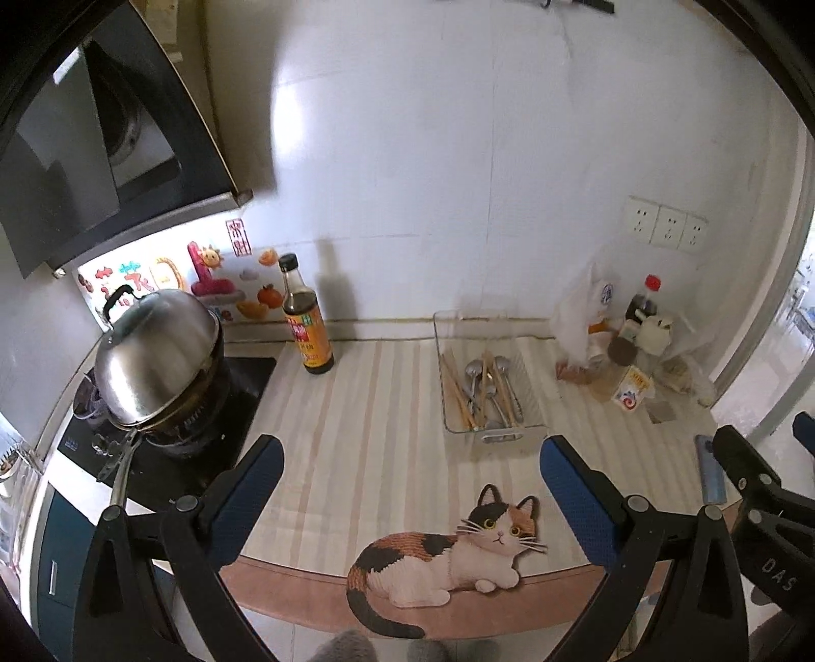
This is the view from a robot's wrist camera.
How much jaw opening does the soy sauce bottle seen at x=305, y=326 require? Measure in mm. About 62 mm, judging by the image.
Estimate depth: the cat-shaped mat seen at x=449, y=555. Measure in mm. That's 345 mm.
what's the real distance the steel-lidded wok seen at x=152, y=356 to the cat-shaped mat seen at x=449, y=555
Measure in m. Close to 0.510 m.
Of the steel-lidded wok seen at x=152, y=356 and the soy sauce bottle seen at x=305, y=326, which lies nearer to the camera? The steel-lidded wok is the nearer one.
